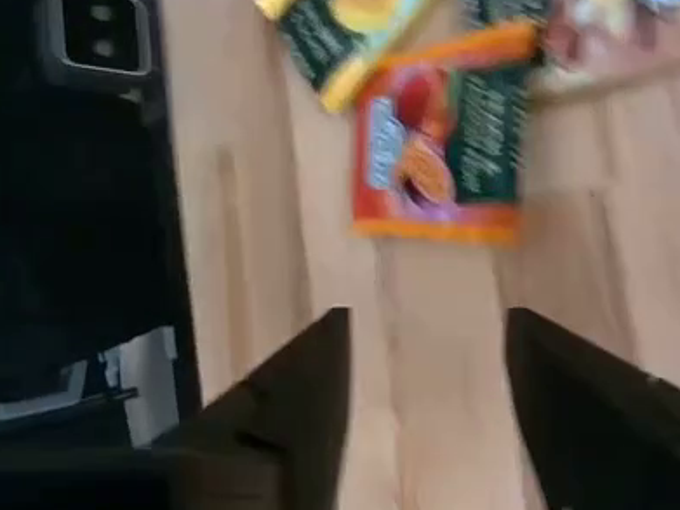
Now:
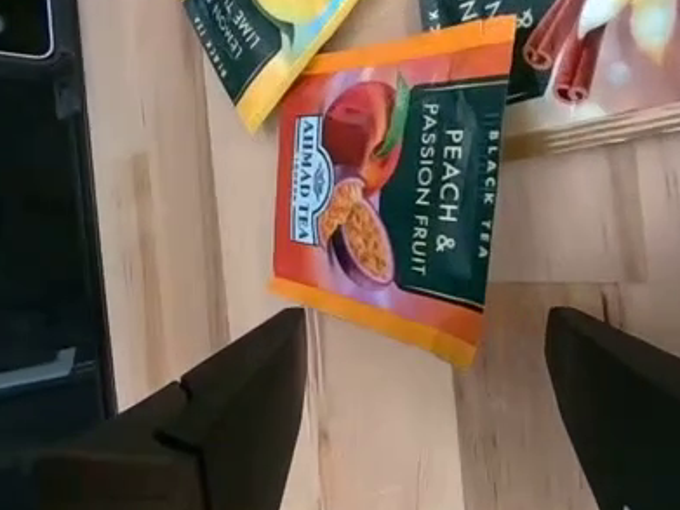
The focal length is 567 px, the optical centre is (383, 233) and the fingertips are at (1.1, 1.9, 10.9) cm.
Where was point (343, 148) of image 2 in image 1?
[411, 116]
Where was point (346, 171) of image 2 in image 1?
[414, 131]
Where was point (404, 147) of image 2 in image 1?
[458, 109]
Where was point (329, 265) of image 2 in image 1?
[401, 200]
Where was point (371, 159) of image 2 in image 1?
[433, 120]
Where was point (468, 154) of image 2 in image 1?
[505, 108]
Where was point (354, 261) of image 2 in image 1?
[422, 192]
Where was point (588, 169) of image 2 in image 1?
[581, 114]
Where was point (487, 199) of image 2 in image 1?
[519, 134]
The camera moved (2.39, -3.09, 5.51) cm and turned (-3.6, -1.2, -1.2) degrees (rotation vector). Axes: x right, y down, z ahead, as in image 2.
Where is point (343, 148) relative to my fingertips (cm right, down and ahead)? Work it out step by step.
Same point in image 1: (411, 116)
Lens distortion: small
With the camera's turn undone = (411, 116) rotated by (3.6, 1.2, 1.2) degrees = (426, 79)
Parallax in x = 426 - 343 = 83 px
Pixels from centre = 426 - 383 = 43 px
Depth = (focal length · move right - pixels from centre · move ahead) / parallax = (567 · 2.39 - 43 · 5.51) / 83 = (1355.13 - 236.93) / 83 = 1118.2 / 83 = 13.5 cm
Right of the camera = (x - centre x) · depth / focal length = (343 - 383) · 13.5 / 567 = -1.0 cm
Down from the camera = (y - centre y) · depth / focal length = (148 - 233) · 13.5 / 567 = -2.0 cm
From the fingertips = (right, down, depth) - fingertips = (-1.0, -2.0, 13.5) - (1.1, 1.9, 10.9) = (-2.1, -3.9, 2.6) cm
Is that point where the fingertips would close? no
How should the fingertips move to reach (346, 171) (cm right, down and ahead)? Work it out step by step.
Same point in image 1: (414, 131)
Lens distortion: small
With the camera's turn undone = (414, 131) rotated by (3.6, 1.2, 1.2) degrees = (429, 94)
Parallax in x = 429 - 346 = 83 px
Pixels from centre = 429 - 383 = 46 px
Depth = (focal length · move right - pixels from centre · move ahead) / parallax = (567 · 2.39 - 46 · 5.51) / 83 = (1355.13 - 253.46) / 83 = 1101.67 / 83 = 13.3 cm
Right of the camera = (x - centre x) · depth / focal length = (346 - 383) · 13.3 / 567 = -0.9 cm
Down from the camera = (y - centre y) · depth / focal length = (171 - 233) · 13.3 / 567 = -1.5 cm
From the fingertips = (right, down, depth) - fingertips = (-0.9, -1.5, 13.3) - (1.1, 1.9, 10.9) = (-2.0, -3.4, 2.4) cm
Is that point where the fingertips would close? no
